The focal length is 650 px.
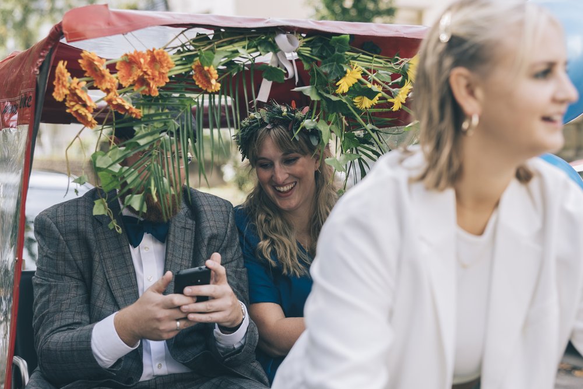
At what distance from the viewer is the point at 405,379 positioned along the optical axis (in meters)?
1.42

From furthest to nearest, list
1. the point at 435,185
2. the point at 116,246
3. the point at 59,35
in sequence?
the point at 116,246 > the point at 59,35 > the point at 435,185

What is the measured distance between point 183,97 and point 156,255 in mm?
719

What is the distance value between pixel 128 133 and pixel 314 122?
788 millimetres

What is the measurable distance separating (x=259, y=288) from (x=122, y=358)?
2.28ft

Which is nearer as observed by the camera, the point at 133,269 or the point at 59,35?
the point at 59,35

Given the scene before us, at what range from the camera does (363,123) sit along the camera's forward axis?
2793 millimetres

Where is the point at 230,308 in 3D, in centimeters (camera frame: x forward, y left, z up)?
(242, 23, -43)

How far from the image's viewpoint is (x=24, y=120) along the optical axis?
2475 mm

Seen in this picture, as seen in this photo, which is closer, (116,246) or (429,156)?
(429,156)

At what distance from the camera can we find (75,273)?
8.68ft

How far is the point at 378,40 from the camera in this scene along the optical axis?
2730 mm

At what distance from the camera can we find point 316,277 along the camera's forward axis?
1.42m

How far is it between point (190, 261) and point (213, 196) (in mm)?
375

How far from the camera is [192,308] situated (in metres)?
2.30

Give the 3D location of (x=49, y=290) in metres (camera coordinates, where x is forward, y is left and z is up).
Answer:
(2.61, 0.98, -0.39)

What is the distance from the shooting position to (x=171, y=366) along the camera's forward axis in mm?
2678

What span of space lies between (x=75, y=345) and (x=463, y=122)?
67.6 inches

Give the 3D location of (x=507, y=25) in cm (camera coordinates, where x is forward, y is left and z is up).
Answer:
(134, -45, 35)

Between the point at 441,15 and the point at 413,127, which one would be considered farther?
the point at 413,127

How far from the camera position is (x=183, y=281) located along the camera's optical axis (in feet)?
7.62

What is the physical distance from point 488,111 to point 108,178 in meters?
1.55

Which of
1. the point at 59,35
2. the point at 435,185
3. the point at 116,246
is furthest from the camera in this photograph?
the point at 116,246
